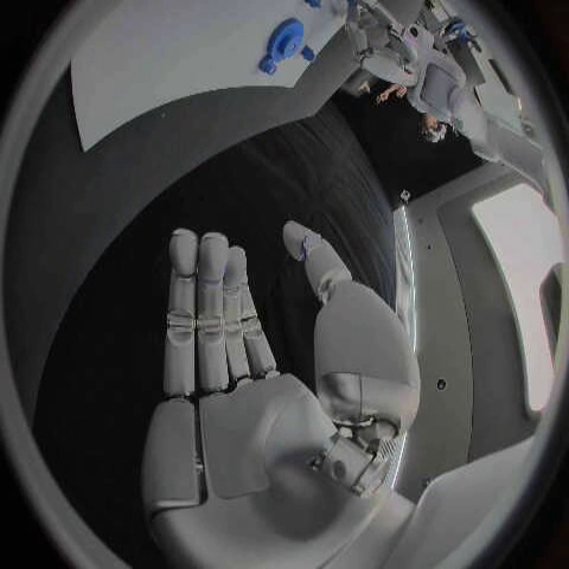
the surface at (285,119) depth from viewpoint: 0.41 metres
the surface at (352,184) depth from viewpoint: 1.47 metres
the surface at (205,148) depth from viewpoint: 0.23 metres
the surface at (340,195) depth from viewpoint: 1.23 metres
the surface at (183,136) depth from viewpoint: 0.16 metres
